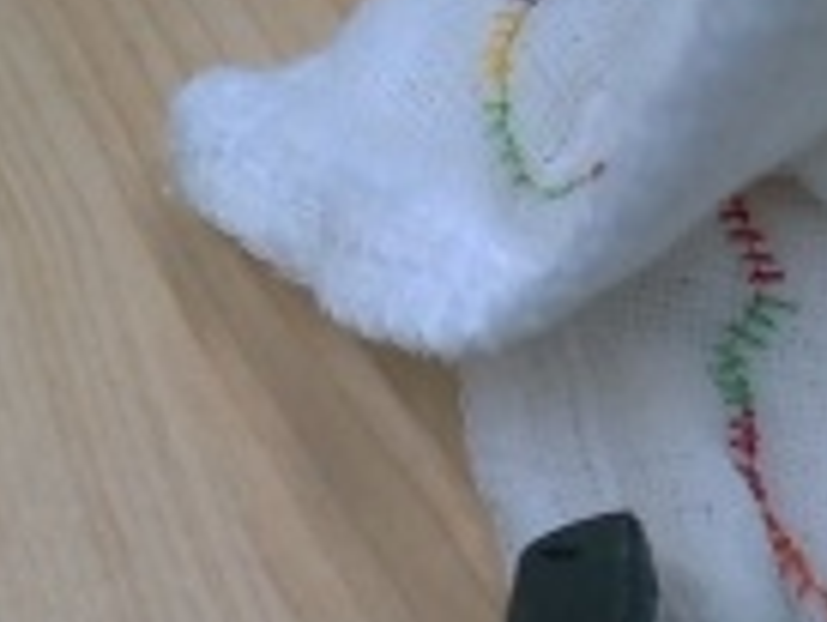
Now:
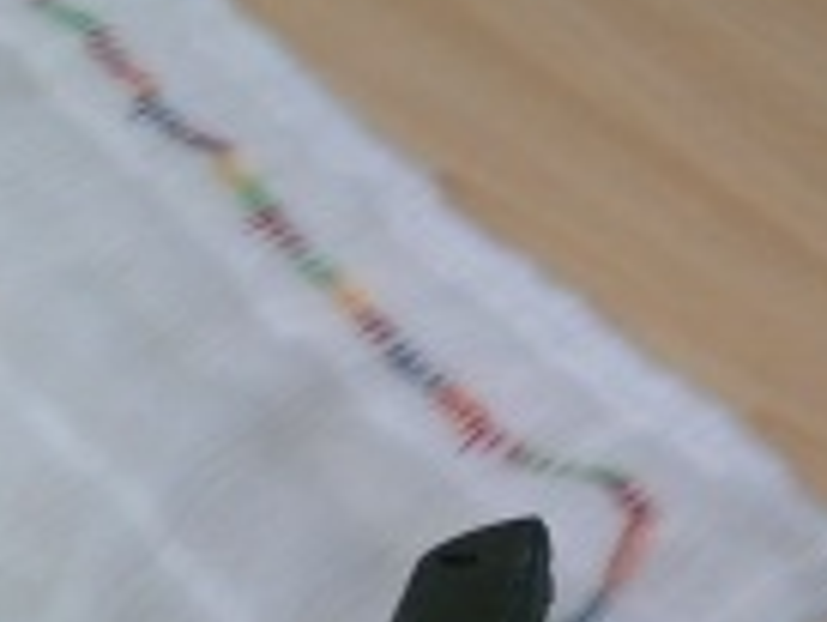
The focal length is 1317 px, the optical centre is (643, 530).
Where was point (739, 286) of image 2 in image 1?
out of view
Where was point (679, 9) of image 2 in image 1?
out of view
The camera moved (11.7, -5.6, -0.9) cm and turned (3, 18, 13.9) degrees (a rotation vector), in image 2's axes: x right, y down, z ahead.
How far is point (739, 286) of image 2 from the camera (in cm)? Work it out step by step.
Same point in image 1: out of view, so can't triangulate
Depth ≈ 24.4 cm
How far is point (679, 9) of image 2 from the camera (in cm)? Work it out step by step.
Same point in image 1: out of view, so can't triangulate
Depth ≈ 28.9 cm
